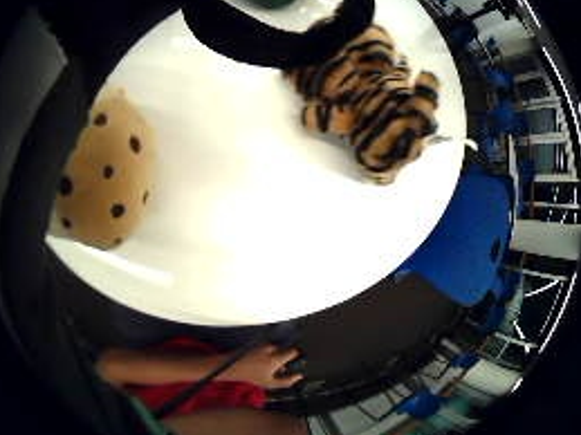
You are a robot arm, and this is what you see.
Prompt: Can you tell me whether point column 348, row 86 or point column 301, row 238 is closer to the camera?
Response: Point column 348, row 86 sits closer.

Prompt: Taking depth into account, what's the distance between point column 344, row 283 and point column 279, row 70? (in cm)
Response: Around 23.9cm.

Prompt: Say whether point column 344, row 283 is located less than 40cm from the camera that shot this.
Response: yes

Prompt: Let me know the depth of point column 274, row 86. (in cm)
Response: It's roughly 12.9cm from the lens.

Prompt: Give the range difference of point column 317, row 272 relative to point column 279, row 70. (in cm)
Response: Roughly 5.1cm farther from the camera.

